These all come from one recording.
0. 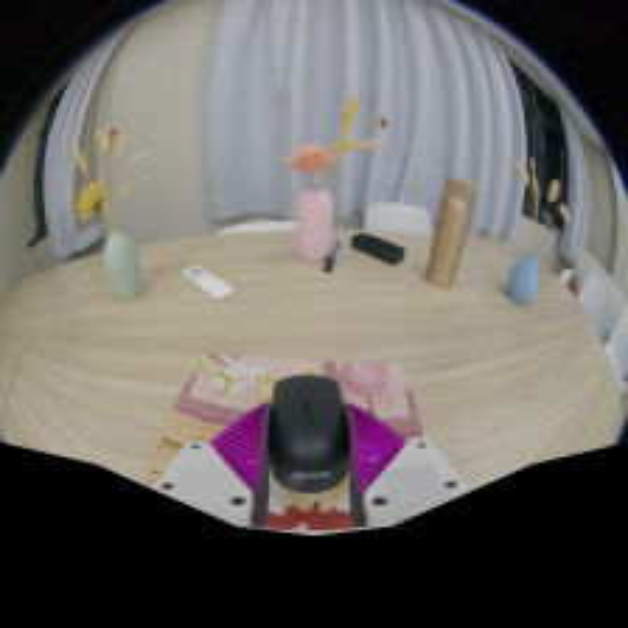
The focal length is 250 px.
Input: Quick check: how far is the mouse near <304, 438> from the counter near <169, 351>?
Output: 25.3 cm
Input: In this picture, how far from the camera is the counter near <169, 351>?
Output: 28.4 cm
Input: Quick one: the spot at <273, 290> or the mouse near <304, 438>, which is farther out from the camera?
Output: the spot at <273, 290>
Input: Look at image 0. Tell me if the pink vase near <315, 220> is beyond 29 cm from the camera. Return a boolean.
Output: true
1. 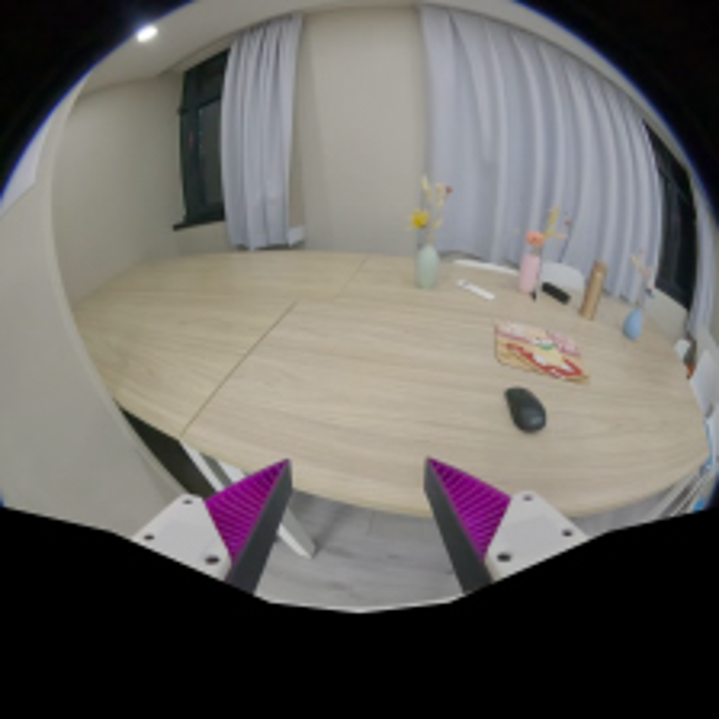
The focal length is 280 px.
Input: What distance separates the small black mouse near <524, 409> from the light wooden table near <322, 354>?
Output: 39.8 cm
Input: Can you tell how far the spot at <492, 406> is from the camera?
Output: 45.1 cm
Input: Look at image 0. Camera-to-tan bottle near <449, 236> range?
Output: 37.3 cm
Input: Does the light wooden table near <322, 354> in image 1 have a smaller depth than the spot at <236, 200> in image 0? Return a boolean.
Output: true
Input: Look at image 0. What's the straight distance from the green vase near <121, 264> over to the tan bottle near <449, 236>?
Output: 57.7 cm
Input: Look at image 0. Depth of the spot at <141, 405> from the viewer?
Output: 21.3 cm
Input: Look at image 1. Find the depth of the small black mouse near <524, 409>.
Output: 40.3 cm
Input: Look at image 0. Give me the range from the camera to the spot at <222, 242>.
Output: 58.3 cm
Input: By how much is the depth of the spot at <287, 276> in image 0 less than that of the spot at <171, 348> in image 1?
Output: 14.7 cm
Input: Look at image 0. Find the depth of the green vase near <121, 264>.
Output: 31.7 cm
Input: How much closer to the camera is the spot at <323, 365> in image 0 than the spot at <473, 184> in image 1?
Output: 84.2 cm
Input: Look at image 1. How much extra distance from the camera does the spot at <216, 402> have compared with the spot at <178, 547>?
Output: 39.4 cm
